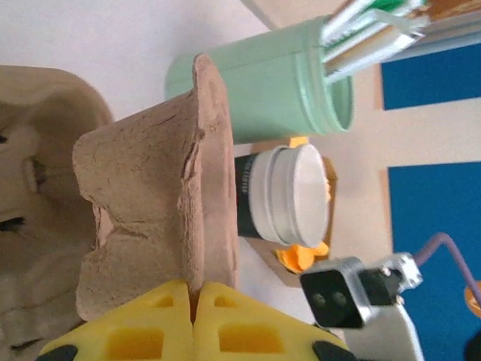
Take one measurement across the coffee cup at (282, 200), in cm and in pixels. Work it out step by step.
Actual size ≈ 8.4 cm
Opposite edges: (280, 146), (284, 246)
Size in the image = √((284 − 280)² + (246 − 146)²) = 100 px
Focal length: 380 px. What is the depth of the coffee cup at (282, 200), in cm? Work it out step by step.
Distance from the camera = focal length × actual size ÷ size in the image = 380 × 8.4 ÷ 100 = 31.9 cm
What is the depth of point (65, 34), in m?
0.285
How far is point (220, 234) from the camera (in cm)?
10.4
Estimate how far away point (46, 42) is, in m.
0.271
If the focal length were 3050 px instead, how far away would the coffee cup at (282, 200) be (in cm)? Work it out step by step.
Distance from the camera = focal length × actual size ÷ size in the image = 3050 × 8.4 ÷ 100 = 256.2 cm
